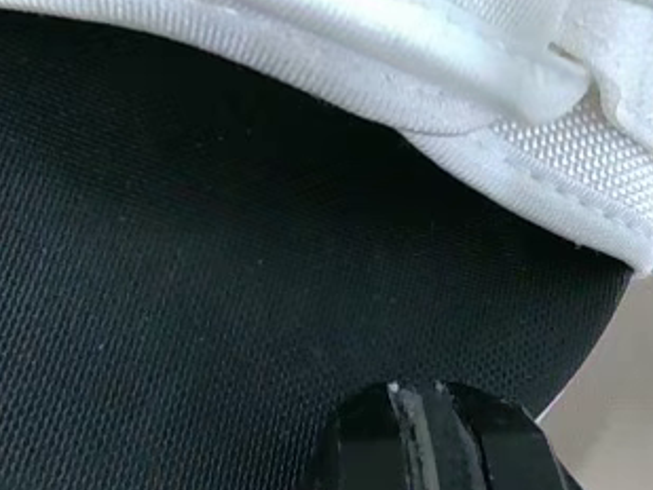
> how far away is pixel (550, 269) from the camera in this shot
10.8 centimeters
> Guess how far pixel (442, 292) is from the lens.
10.3 centimeters
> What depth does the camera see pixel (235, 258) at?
9.7 centimeters
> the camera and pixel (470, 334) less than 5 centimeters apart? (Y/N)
N
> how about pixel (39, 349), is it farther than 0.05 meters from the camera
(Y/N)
Y
